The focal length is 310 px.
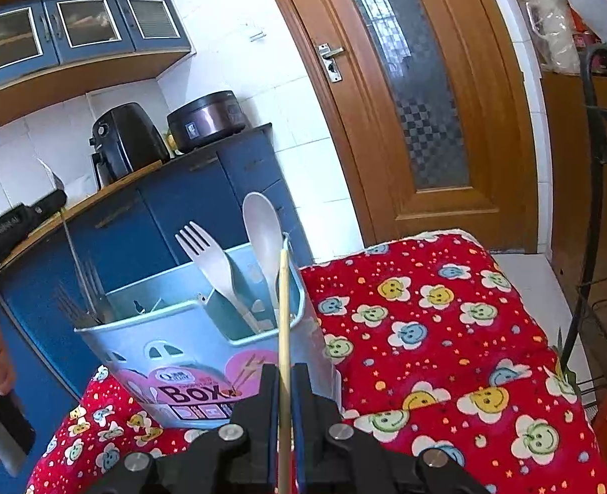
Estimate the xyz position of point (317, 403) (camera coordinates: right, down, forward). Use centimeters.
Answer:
(0.5, 5.1, 9.2)

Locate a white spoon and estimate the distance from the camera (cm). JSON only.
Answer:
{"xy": [264, 228], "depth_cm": 20.3}

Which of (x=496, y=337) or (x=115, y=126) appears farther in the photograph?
(x=115, y=126)

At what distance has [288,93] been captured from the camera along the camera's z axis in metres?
1.263

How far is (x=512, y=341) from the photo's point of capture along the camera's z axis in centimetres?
21.3

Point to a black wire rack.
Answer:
[595, 198]

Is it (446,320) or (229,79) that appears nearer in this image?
(446,320)

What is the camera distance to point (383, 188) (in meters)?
1.331

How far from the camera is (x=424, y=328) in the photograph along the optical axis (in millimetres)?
272

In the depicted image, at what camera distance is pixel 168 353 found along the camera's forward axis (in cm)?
18.5

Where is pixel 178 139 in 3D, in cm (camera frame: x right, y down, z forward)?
(-52.1, -47.9, 118.3)

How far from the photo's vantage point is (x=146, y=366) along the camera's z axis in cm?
19.4

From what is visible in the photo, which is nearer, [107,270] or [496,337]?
[496,337]

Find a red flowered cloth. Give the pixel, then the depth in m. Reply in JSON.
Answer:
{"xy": [431, 348], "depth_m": 0.247}

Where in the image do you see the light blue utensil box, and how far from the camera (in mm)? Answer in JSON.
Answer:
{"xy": [181, 363], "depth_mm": 187}

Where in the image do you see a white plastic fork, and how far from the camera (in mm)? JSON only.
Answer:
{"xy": [206, 253], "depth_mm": 221}

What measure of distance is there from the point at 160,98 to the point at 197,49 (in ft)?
1.166

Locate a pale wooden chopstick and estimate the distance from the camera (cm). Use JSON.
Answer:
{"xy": [284, 308], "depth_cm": 13.4}

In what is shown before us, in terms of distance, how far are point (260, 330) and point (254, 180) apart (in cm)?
108.9

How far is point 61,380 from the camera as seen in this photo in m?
0.476

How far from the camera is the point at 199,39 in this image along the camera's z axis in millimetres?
1220

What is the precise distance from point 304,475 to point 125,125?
3.738 feet

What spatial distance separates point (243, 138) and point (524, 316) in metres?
1.191
